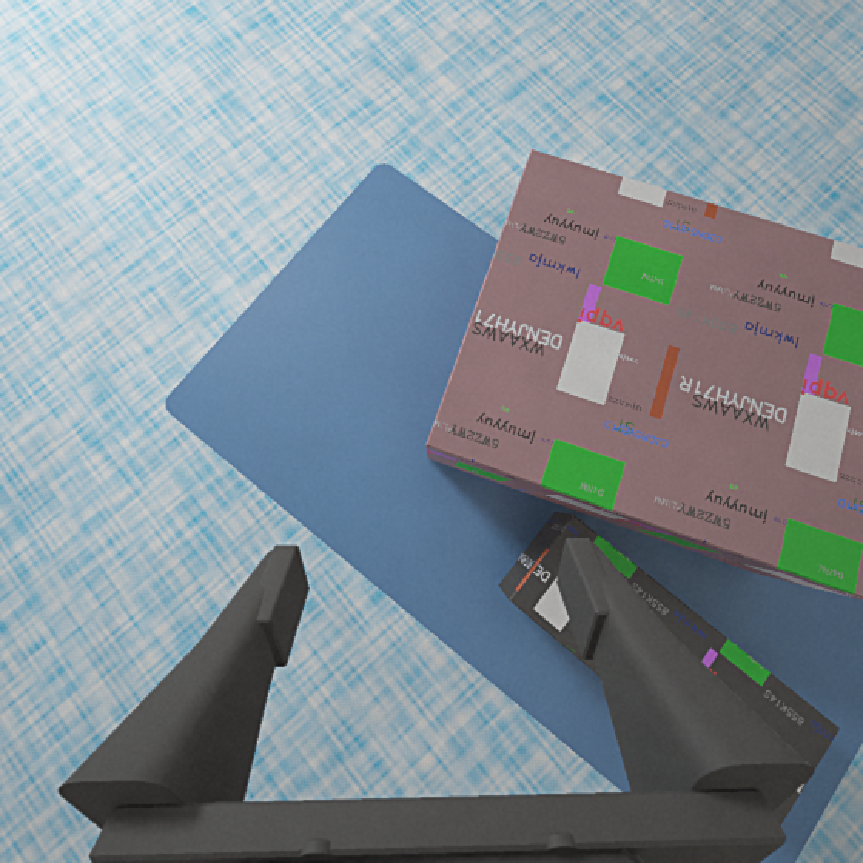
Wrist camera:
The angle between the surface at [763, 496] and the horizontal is 0 degrees.
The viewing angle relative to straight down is 9 degrees.
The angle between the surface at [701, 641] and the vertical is 90 degrees.
